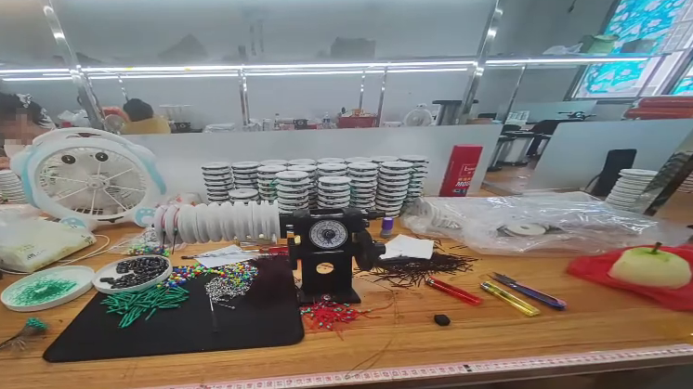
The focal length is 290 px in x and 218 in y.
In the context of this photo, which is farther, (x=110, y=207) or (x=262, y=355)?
(x=110, y=207)

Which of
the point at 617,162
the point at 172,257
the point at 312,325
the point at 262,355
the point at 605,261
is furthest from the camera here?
the point at 617,162

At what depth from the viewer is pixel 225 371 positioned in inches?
10.37

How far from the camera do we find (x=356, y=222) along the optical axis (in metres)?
0.396

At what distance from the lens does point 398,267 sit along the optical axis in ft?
1.686

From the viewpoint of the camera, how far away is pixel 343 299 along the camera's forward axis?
0.405 m

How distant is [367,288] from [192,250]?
350mm

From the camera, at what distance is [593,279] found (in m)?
0.528

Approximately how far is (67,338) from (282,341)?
267mm

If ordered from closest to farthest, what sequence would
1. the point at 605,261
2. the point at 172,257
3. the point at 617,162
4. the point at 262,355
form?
the point at 262,355 → the point at 172,257 → the point at 605,261 → the point at 617,162

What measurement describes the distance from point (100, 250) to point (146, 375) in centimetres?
39.8

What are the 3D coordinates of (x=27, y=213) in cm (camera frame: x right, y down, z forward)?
(-67.6, 4.6, 50.5)

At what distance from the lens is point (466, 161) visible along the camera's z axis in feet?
2.729

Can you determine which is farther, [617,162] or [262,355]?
[617,162]

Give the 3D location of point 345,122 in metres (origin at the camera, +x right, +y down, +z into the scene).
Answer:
(-0.039, -0.963, 3.221)

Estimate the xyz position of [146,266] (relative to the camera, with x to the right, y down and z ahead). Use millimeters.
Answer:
(-345, 163, 436)

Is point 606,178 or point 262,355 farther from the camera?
point 606,178

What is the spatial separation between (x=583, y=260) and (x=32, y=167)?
1.032 metres

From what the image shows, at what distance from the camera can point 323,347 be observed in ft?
1.023

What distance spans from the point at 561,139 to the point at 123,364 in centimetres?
125.6

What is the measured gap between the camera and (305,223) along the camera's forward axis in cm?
37.8

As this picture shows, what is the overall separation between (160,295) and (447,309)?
410 mm

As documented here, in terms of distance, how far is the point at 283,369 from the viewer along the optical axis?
0.904 feet
